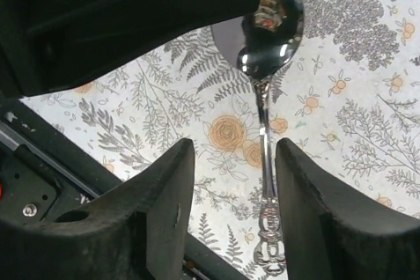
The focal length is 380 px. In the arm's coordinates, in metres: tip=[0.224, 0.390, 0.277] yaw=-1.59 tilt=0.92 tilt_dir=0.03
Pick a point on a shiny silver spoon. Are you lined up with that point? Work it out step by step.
Shiny silver spoon: pixel (270, 32)
Where the gripper would land if lowered straight down: (251, 126)
Error right in the picture ≈ 0.014 m
Error up in the picture ≈ 0.043 m
Picture right, in the arm's axes = (cos(yaw), sin(yaw)) = (cos(-1.59), sin(-1.59)) = (-0.019, -1.000)
Picture up, in the arm's axes = (-sin(yaw), cos(yaw)) = (1.000, -0.019)
Move = error right × picture right + error up × picture up = 0.014 × (-0.019, -1.000) + 0.043 × (1.000, -0.019) = (0.043, -0.015) m
Target = tip + move = (0.224, 0.390) + (0.043, -0.015) = (0.267, 0.375) m
Length of the move = √(0.043² + (-0.015)²) = 0.046 m
Lined up (within 0.02 m)? 0.046 ≥ 0.02, so no
